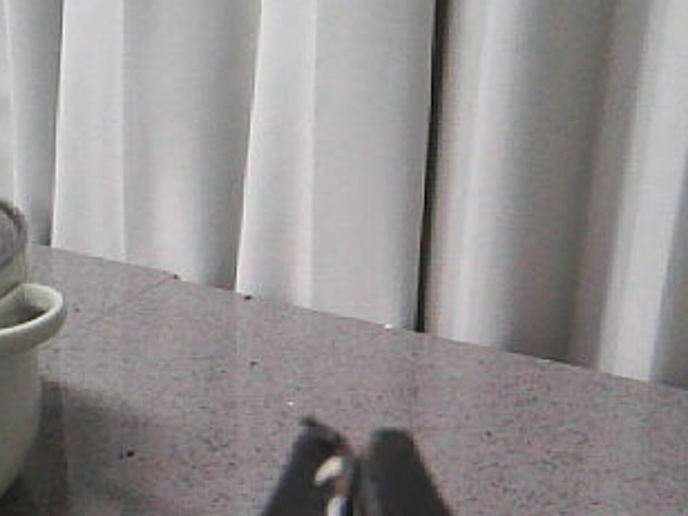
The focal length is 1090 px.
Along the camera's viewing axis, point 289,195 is 82.5 centimeters out.
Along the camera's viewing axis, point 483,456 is 64.3 centimeters out.
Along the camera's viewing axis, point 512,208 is 76.4 centimeters out.
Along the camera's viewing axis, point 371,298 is 82.3 centimeters out.
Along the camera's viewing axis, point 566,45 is 72.9 centimeters out.
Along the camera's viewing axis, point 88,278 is 87.3 centimeters out.
